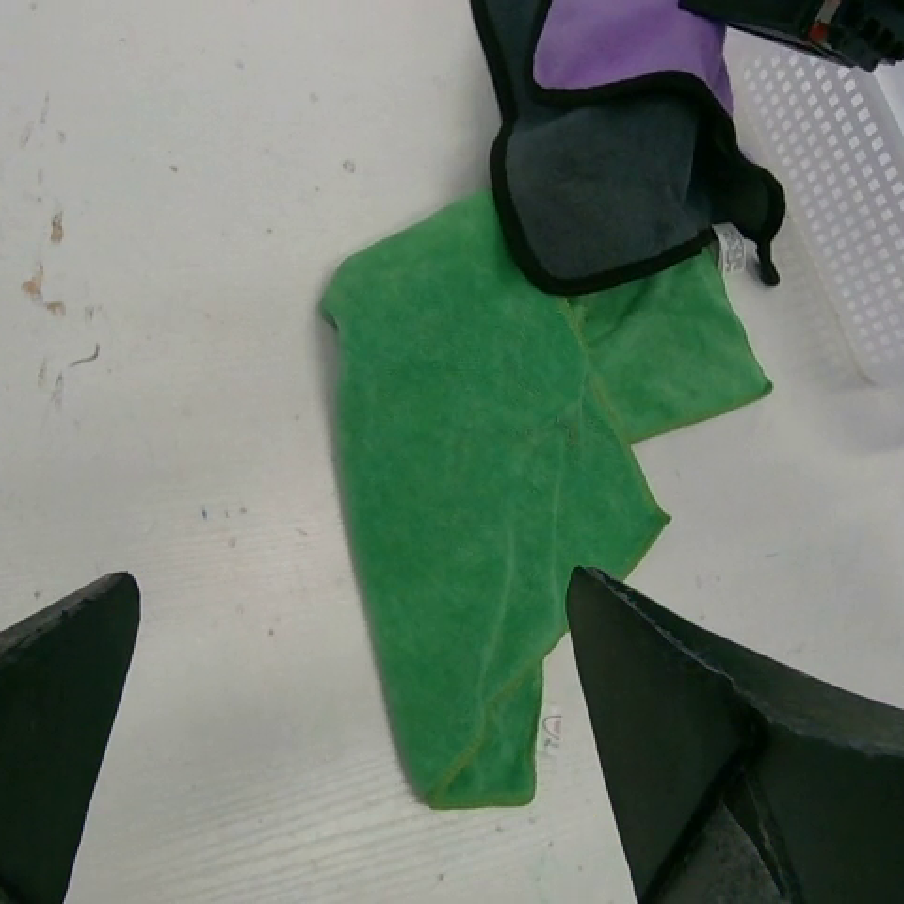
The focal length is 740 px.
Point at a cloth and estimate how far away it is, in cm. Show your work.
Pixel: (614, 174)
Endpoints: (491, 148), (734, 136)
Apparent span = √((734 − 491)² + (148 − 136)²) = 243 px
True span ≈ 14.8 cm
Depth = focal length × true span ÷ apparent span = 740 × 14.8 ÷ 243 = 45.1 cm
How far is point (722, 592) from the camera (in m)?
0.44
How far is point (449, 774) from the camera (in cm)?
34.6
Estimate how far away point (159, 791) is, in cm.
30.7
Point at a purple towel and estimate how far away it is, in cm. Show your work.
Pixel: (597, 42)
Endpoints: (540, 36), (724, 59)
Apparent span = √((724 − 540)² + (59 − 36)²) = 185 px
True span ≈ 11.3 cm
Depth = focal length × true span ÷ apparent span = 740 × 11.3 ÷ 185 = 45.2 cm
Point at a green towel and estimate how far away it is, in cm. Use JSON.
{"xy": [492, 479], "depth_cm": 38.9}
